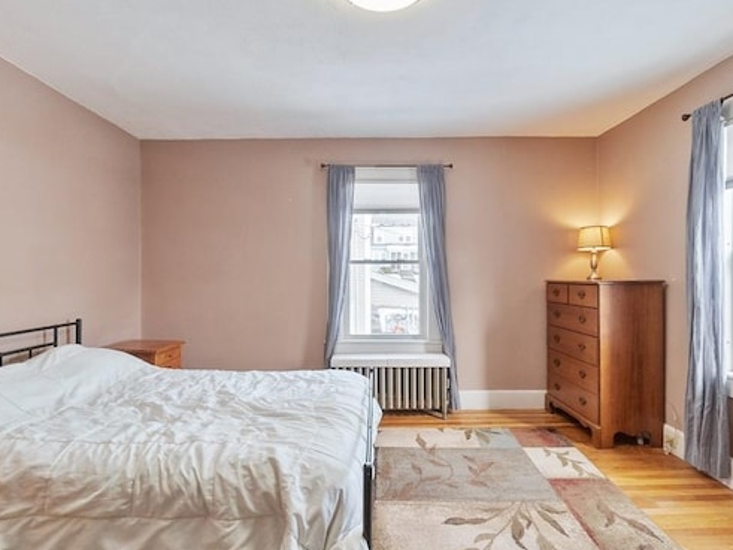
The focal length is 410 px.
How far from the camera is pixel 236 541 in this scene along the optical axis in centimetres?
138

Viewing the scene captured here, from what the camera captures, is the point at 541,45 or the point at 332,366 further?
the point at 332,366

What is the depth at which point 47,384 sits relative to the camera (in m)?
2.11

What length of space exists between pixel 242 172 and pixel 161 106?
902 millimetres

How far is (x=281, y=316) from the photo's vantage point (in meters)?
4.02

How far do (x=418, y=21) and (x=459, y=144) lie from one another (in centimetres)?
194

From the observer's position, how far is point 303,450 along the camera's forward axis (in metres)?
1.52

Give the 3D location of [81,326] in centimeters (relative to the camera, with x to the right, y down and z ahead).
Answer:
(-215, 39, 318)

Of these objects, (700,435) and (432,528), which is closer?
(432,528)

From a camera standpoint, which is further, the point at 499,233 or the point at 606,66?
the point at 499,233

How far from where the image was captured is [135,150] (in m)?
4.00

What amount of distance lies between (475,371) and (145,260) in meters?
3.40

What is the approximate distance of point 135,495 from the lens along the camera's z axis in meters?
1.42

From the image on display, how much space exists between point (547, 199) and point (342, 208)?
2.00 metres

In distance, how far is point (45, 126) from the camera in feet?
9.54

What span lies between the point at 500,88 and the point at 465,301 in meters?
1.91

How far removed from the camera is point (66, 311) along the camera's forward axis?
122 inches

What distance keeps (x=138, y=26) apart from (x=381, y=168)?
7.28 ft

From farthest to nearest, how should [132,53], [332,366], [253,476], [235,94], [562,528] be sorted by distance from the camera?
[332,366]
[235,94]
[132,53]
[562,528]
[253,476]

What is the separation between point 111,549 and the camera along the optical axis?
142 cm

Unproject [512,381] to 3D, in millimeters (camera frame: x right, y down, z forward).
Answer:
(1444, 1051, 3909)

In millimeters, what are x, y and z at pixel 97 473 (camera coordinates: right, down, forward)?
(-934, 693, 1451)

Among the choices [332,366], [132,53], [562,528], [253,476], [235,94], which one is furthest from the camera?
[332,366]
